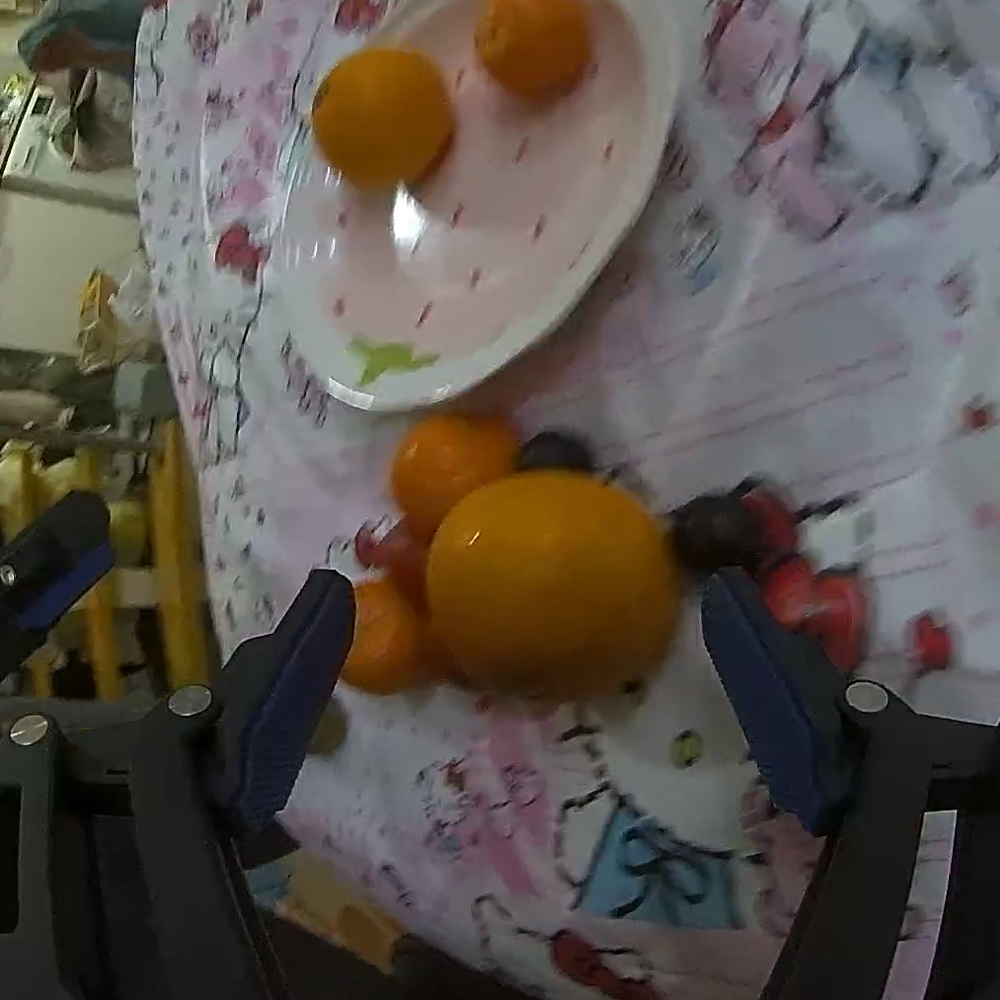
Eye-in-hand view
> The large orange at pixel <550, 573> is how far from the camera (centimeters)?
13.5 centimeters from the camera.
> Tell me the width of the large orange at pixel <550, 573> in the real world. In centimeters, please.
Maybe 6.3 centimeters.
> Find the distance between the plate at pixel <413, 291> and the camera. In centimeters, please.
Approximately 23.8 centimeters.
